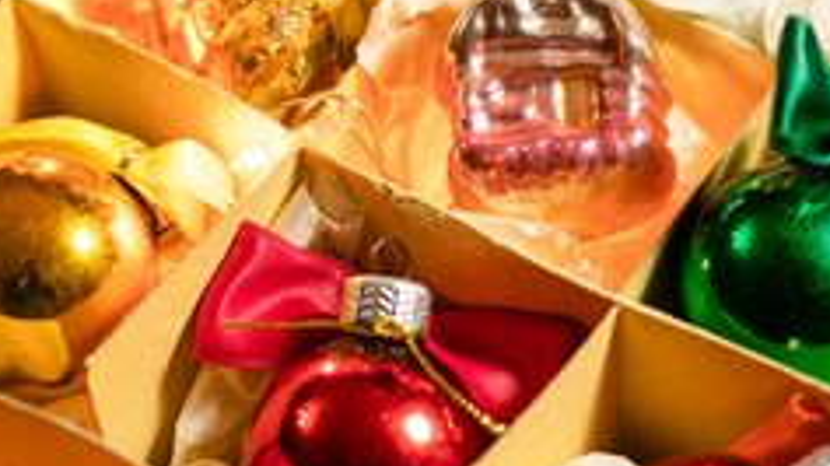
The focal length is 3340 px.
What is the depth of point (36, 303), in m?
0.748
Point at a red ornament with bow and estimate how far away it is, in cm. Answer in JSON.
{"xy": [362, 401], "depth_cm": 71.9}
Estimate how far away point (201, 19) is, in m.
0.802
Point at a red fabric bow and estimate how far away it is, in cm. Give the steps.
Position in the image: (313, 296)
Edge pixels: (204, 292), (562, 362)
Span in pixels = sqrt((562 - 204)^2 + (362 - 292)^2) = 365 px
Actual span ≈ 8.1 cm
Distance from the camera = focal length * actual span / span in pixels = 3340 * 8.1 / 365 = 74.1 cm
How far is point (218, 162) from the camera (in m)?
0.790
